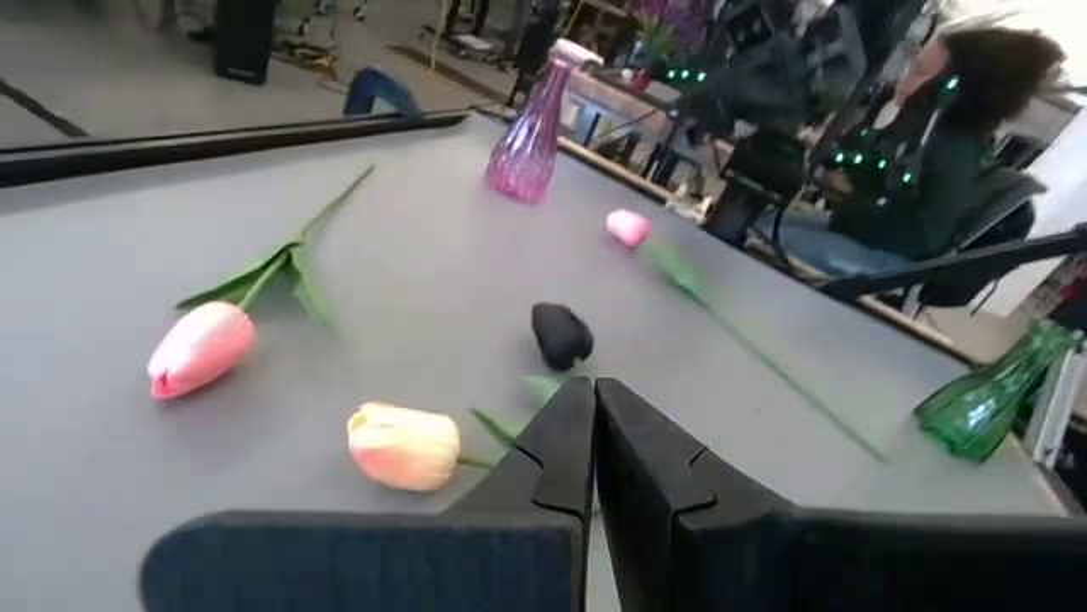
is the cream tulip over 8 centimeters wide nope
